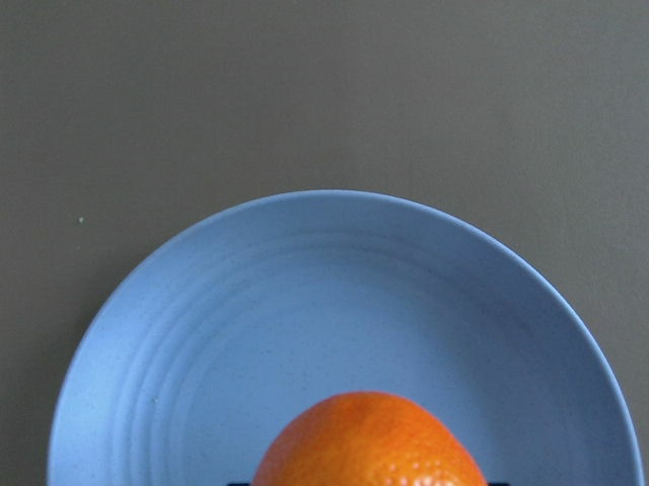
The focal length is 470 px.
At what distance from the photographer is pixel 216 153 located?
224 mm

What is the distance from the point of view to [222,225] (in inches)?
7.58

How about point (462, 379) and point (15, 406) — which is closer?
point (462, 379)

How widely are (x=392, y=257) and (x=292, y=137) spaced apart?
7.4 cm

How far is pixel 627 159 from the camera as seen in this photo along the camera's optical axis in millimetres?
203

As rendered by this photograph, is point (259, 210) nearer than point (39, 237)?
Yes

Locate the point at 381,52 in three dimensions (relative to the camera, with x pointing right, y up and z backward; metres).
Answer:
(0.026, 0.088, -0.218)

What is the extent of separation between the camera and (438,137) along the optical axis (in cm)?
21.3

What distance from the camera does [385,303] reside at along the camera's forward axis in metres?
0.206

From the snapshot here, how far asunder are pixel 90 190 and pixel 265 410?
0.136 m

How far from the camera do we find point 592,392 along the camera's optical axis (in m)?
0.180

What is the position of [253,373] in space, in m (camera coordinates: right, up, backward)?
(-0.033, -0.060, -0.212)

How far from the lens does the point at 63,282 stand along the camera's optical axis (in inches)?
9.03

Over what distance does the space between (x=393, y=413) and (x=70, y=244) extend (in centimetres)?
18.2

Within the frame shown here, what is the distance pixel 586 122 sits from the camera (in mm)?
206

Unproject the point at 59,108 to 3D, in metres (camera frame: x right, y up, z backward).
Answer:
(-0.134, 0.067, -0.235)

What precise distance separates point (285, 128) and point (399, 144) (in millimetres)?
54

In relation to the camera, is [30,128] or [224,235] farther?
[30,128]

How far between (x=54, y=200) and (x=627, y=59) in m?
0.275

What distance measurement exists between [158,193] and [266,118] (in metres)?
0.063

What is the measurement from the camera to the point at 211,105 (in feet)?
0.741
